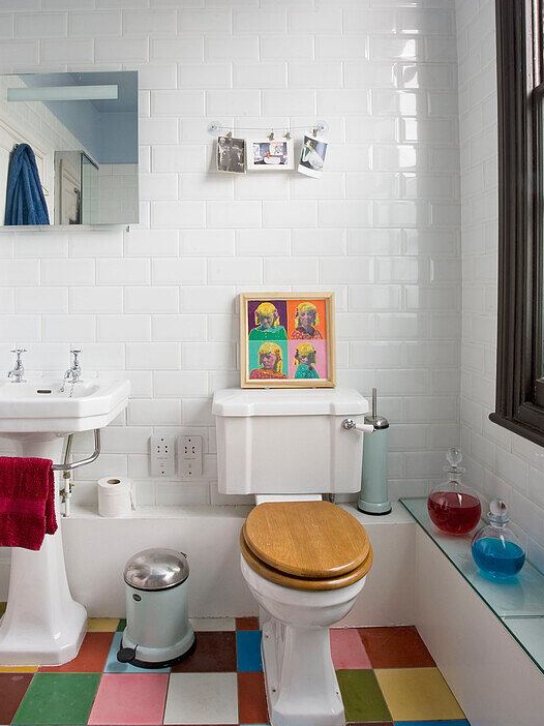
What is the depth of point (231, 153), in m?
2.264
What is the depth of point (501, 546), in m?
1.688
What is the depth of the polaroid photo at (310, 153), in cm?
226.2
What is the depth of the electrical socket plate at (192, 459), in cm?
230.5
